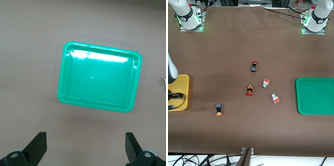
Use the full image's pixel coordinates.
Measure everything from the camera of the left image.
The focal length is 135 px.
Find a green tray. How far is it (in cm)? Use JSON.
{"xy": [98, 76], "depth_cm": 58.8}
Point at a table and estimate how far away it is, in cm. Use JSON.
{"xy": [86, 145], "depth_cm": 62.0}
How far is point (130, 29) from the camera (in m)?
0.570
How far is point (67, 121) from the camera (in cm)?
60.9
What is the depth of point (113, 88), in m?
0.593
